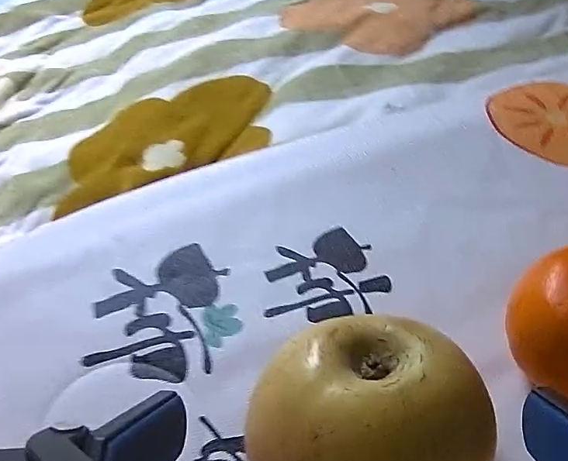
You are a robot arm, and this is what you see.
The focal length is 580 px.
Along the viewing direction, how far away is pixel x=435, y=324?
(1) 13 cm
(2) 22 cm
(3) 38 cm
Answer:
2
What distance is pixel x=528, y=51 from the camera at?
(1) 71 cm
(2) 134 cm
Answer:
1
Is pixel x=142, y=39 more than 50 cm from where the picture was taken?
(1) No
(2) Yes
Answer:
2
Measure how much further back pixel x=526, y=55 is relative to pixel x=305, y=222.
(1) 82 cm
(2) 43 cm
Answer:
2
Pixel x=305, y=222 to pixel x=29, y=166, how far?
(1) 54 cm
(2) 79 cm
Answer:
1
Range to pixel x=29, y=166?
(1) 69 cm
(2) 320 cm
(3) 148 cm
Answer:
1
